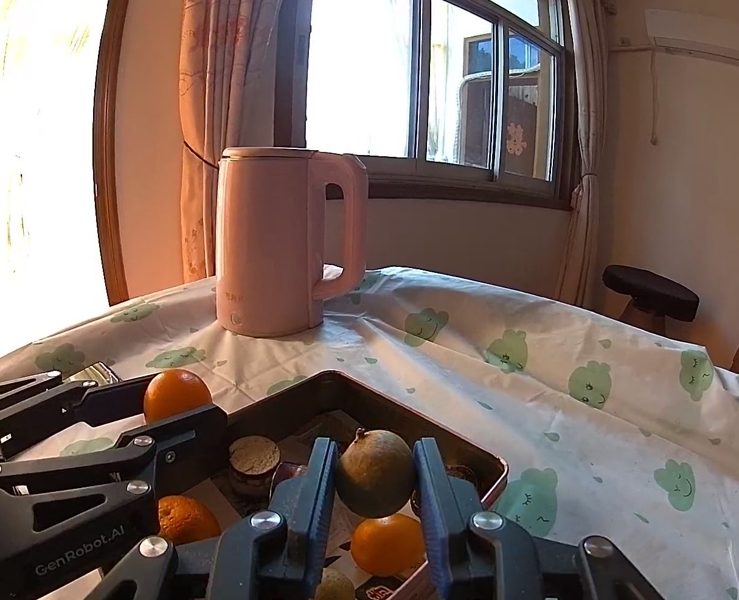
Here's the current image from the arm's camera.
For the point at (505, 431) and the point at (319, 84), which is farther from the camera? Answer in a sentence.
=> My answer is the point at (319, 84).
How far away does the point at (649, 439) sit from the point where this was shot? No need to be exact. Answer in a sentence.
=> It's about 10in away.
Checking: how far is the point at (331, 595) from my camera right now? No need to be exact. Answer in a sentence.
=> It's about 5in away.
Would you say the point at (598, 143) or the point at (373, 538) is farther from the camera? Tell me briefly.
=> Looks like the point at (598, 143).
